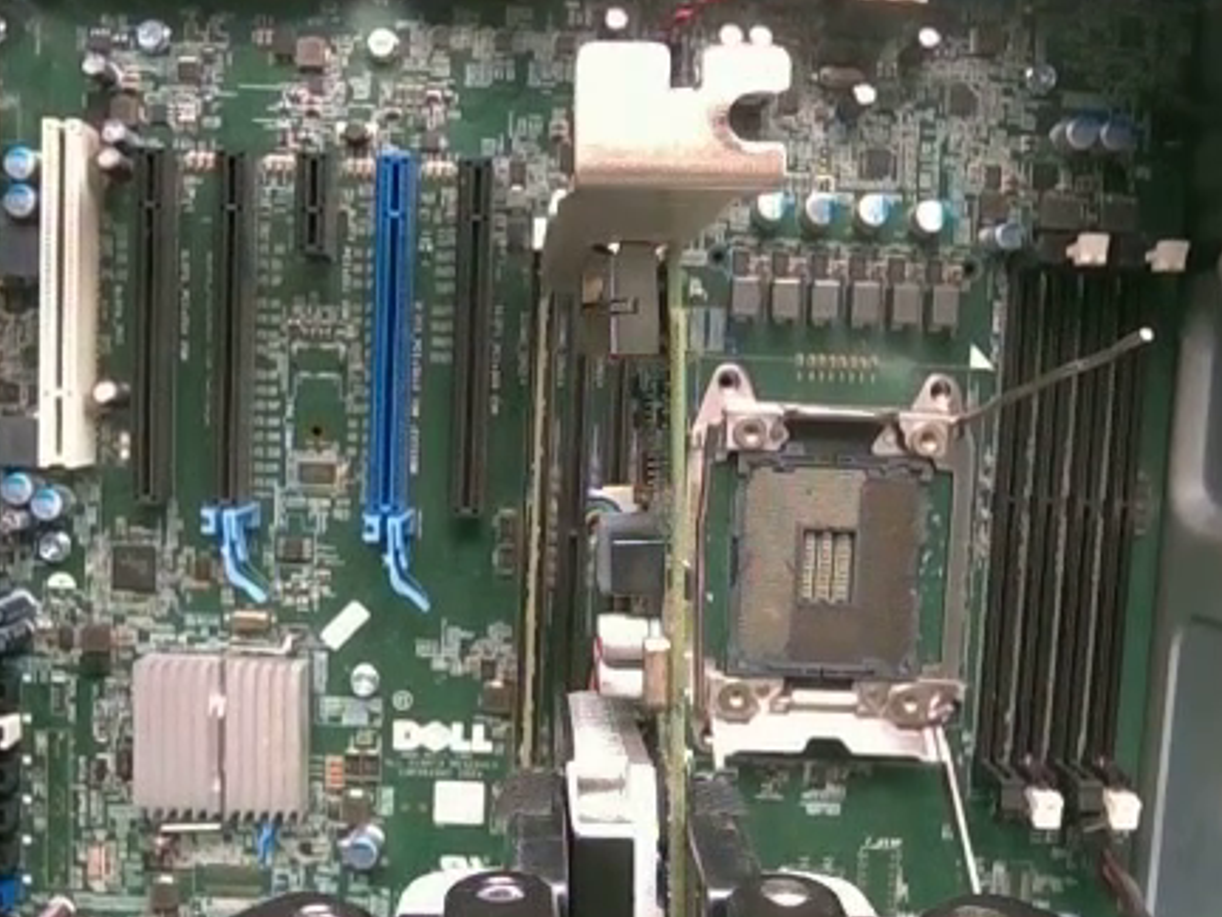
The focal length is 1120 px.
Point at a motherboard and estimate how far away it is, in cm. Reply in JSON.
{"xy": [335, 505], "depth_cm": 29.2}
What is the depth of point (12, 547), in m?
0.29
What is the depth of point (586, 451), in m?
0.29
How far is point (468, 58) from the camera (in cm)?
28.5
